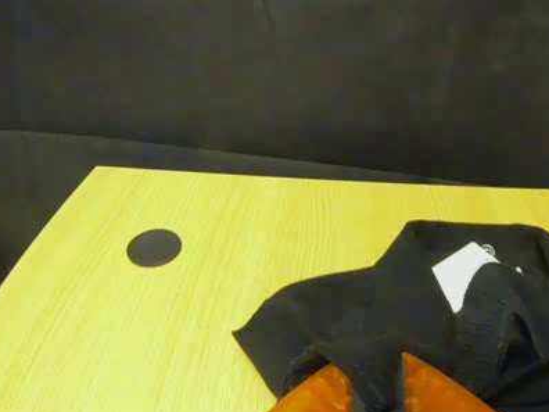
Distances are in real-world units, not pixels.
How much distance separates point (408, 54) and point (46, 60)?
0.500 m

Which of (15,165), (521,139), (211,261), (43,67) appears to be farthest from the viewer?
(15,165)

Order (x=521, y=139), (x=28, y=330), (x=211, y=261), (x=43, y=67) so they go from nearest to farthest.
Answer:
(x=28, y=330) → (x=211, y=261) → (x=521, y=139) → (x=43, y=67)

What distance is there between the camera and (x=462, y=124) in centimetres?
47.3

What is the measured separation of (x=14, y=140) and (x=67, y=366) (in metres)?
0.506

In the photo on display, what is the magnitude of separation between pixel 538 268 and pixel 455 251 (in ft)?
0.249

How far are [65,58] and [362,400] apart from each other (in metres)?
0.611

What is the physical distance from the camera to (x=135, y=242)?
1.295 feet

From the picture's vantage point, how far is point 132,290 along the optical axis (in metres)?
0.342

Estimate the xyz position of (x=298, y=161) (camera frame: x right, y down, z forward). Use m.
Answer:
(0.030, -0.064, 0.556)

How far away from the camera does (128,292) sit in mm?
341

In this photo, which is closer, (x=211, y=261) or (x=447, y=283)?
(x=447, y=283)

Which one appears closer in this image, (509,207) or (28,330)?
(28,330)

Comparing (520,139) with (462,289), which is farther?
(520,139)

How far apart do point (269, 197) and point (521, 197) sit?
0.279 metres

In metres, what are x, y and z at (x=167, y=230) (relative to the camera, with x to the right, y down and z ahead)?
(-0.103, 0.027, 0.408)

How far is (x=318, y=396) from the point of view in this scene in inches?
4.32

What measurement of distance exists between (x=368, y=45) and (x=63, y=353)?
0.449m

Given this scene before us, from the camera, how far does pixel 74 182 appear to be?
64.9 centimetres

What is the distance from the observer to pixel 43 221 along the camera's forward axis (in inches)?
27.93

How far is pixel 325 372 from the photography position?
0.400ft

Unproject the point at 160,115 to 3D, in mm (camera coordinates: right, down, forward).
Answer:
(-156, -130, 561)

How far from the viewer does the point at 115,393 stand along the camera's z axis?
0.258 metres
